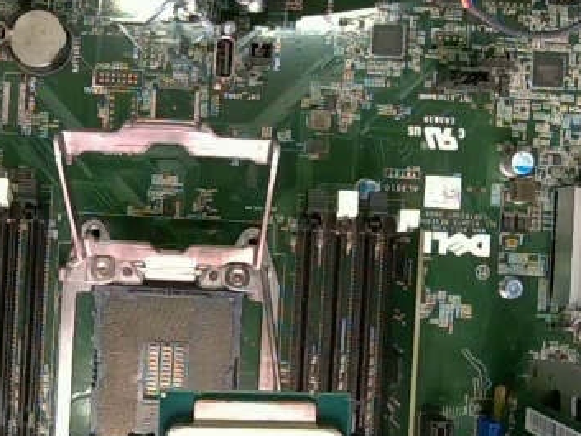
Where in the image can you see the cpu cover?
(134, 140)

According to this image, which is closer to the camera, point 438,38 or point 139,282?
point 139,282

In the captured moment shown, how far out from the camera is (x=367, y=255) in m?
0.23

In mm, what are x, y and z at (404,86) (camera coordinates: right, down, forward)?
(40, -47, 240)

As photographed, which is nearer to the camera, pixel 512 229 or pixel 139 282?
pixel 139 282

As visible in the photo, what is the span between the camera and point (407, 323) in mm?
212

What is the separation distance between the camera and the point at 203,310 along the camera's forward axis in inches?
8.87

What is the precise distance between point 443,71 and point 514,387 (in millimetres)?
116

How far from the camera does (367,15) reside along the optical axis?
0.24m

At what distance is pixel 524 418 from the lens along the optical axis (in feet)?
0.70

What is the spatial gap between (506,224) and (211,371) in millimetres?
117

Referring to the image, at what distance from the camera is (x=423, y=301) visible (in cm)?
23.9

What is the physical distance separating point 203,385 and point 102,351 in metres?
0.04

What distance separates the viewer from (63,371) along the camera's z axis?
0.723ft

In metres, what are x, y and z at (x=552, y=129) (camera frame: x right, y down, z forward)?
(0.093, -0.032, 0.246)

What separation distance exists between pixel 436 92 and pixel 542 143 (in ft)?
0.14

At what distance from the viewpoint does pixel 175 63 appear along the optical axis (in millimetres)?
230
